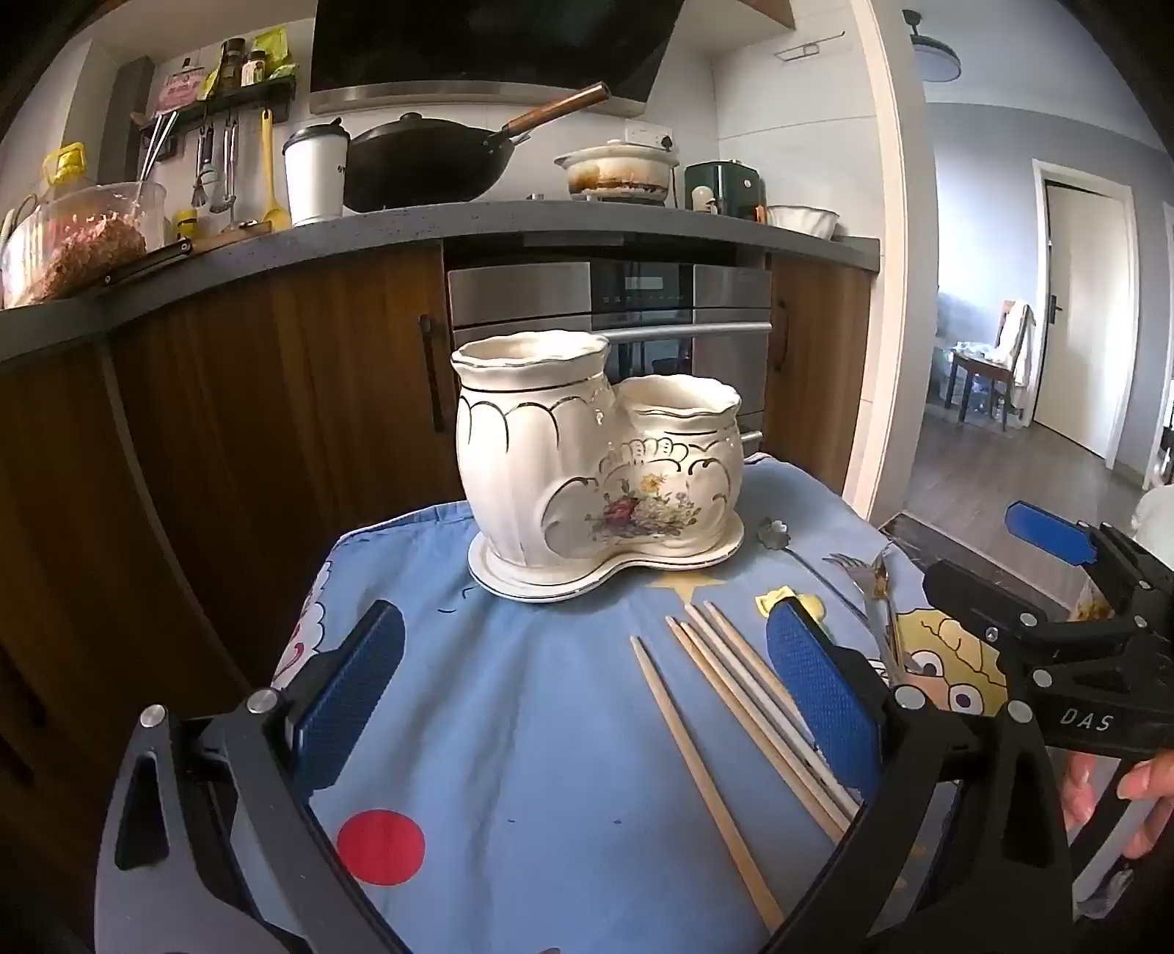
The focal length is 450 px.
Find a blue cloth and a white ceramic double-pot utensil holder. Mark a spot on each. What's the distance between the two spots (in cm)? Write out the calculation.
Blue cloth: pixel (519, 737), depth ~ 18.6 cm
White ceramic double-pot utensil holder: pixel (585, 478), depth ~ 22.6 cm
Difference in the image plane ~ 12.4 cm
Depth difference = 22.6 - 18.6 = 4.0 cm
Straight-line distance = sqrt(difference in the image plane**2 + depth difference**2) = sqrt(12.4**2 + 4.0**2) = 13.0 cm
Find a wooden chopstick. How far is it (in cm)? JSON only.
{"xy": [739, 853], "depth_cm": 12.4}
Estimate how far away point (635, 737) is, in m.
0.184
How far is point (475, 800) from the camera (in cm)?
15.2
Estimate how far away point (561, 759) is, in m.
0.175
